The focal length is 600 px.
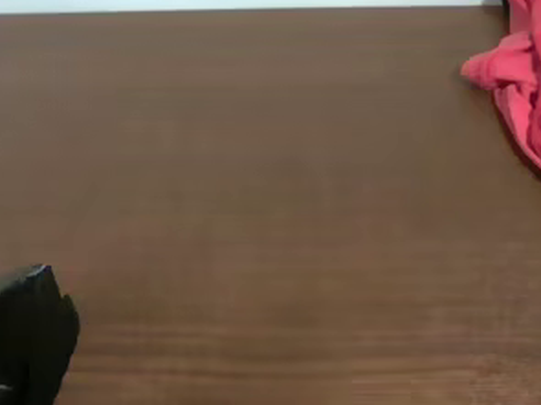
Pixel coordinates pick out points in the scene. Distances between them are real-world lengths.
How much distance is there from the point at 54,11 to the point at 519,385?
0.55 m

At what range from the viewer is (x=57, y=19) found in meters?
0.60

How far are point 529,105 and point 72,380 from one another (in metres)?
0.33

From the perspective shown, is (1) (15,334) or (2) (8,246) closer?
(1) (15,334)

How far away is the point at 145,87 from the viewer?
1.604 feet

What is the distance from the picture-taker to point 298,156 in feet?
1.33

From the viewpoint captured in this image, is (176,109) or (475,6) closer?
(176,109)

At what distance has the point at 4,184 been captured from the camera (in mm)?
404

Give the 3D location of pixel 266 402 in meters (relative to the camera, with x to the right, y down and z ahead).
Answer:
(0.000, 0.087, 0.270)

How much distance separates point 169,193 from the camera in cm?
38.5

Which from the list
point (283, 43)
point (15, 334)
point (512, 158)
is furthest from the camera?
point (283, 43)

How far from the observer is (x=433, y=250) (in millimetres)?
329

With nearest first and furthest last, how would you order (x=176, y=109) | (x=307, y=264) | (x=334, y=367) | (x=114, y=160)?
(x=334, y=367), (x=307, y=264), (x=114, y=160), (x=176, y=109)

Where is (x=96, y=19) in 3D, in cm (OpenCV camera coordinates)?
(-16.9, -18.0, 59.5)

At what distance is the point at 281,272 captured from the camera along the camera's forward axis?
1.074 ft

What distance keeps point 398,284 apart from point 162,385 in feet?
0.41

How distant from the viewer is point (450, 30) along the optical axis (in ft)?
1.76

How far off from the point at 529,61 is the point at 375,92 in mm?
124

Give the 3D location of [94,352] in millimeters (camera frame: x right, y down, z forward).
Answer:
(-82, 70, 300)

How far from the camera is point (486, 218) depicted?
34.5cm

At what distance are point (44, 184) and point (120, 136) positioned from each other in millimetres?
63

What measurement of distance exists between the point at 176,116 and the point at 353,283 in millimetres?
206

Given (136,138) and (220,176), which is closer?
(220,176)
